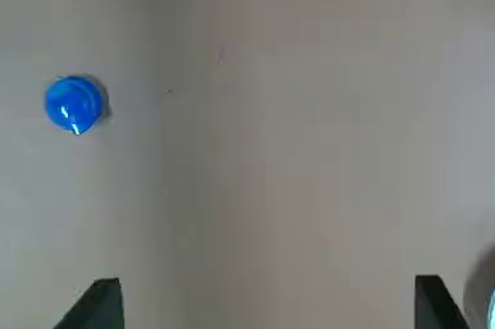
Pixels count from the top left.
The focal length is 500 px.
Confirm or deny: the small blue cap seen at (x=75, y=100) is wider than 3.6 in.
A) Yes
B) No
Answer:
B
Tell me the distance from the camera to the small blue cap seen at (x=75, y=100).
A) 22.0 in
B) 36.0 in
C) 8.2 in
D) 13.4 in
Answer:
A
